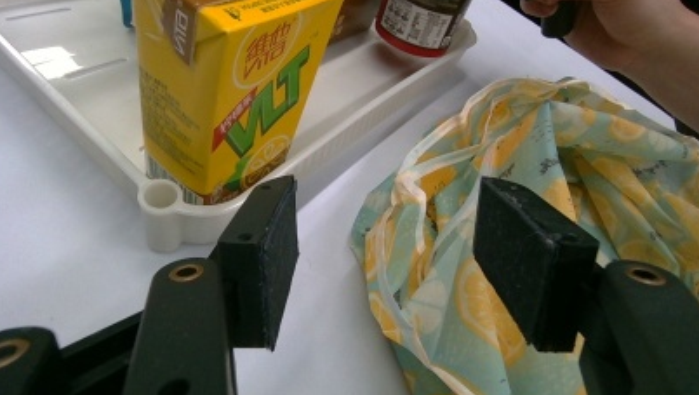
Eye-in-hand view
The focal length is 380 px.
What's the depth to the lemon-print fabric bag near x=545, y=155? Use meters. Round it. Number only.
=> 0.18
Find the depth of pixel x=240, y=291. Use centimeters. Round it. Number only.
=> 7
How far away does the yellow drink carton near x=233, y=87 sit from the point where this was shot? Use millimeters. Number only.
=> 133
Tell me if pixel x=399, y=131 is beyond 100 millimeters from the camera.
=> yes
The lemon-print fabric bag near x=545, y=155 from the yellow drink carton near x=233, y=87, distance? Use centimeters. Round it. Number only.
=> 14
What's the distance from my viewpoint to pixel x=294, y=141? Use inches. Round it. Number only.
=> 10
